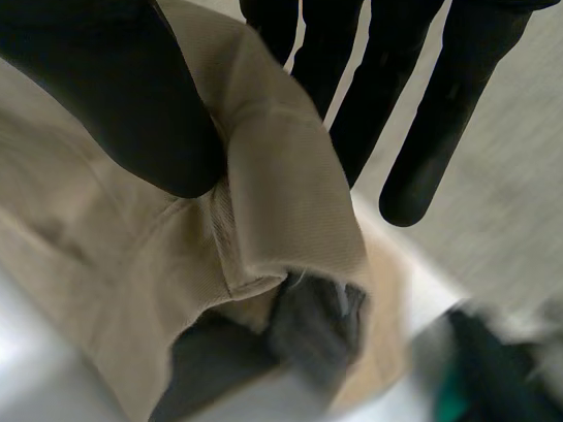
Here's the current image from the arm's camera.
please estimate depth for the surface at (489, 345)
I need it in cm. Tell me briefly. It's about 30.1 centimetres away.
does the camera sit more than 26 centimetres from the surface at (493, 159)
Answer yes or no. Yes
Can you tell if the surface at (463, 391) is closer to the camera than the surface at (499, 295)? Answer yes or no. Yes
